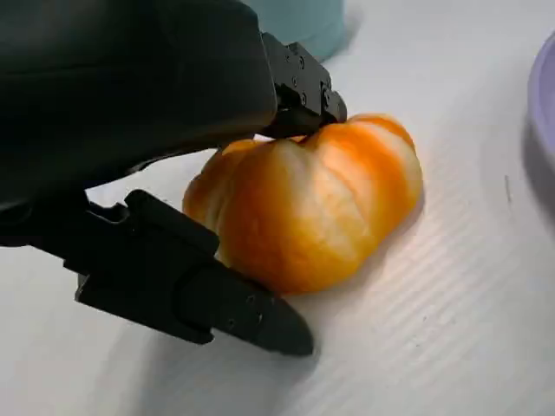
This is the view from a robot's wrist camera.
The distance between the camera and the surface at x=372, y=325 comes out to 13 cm.
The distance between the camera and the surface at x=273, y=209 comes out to 12 cm.
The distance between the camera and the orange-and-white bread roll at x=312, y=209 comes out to 12 cm.
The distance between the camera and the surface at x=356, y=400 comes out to 11 cm.
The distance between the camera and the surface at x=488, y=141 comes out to 15 cm.
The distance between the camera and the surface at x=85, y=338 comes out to 18 cm.
